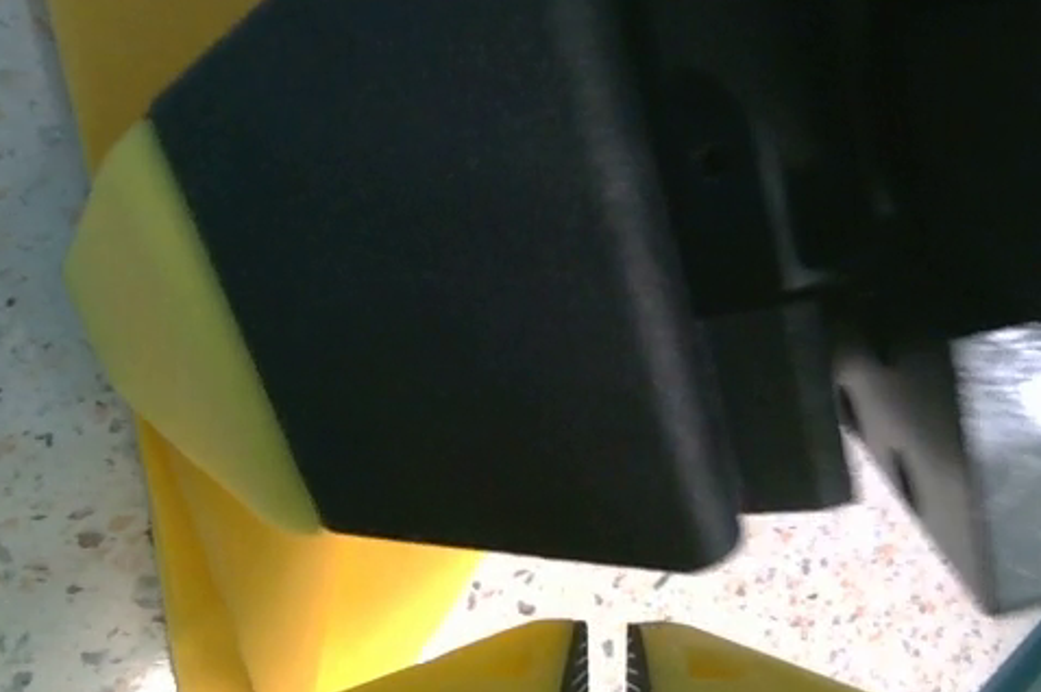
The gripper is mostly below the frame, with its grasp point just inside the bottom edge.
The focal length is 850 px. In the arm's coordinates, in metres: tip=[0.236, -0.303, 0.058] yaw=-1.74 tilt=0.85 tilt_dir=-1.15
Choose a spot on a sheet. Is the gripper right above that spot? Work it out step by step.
Sheet: at (288, 586)
Spot straight below the gripper: (401, 570)
Error right in the picture ≈ -0.018 m
Error up in the picture ≈ 0.002 m
Picture right, in the arm's axes = (cos(yaw), sin(yaw)) = (cos(-1.74), sin(-1.74)) = (-0.168, -0.986)
Picture up, in the arm's axes = (-sin(yaw), cos(yaw)) = (0.986, -0.168)
Move = error right * picture right + error up * picture up = -0.018 * (-0.168, -0.986) + 0.002 * (0.986, -0.168) = (0.005, 0.017) m
Goal = tip + move = (0.236, -0.303) + (0.005, 0.017) = (0.241, -0.286) m
Distance to move = sqrt(0.005^2 + 0.017^2) = 0.018 m
Lined up (within 0.02 m)? 0.018 < 0.02, so yes
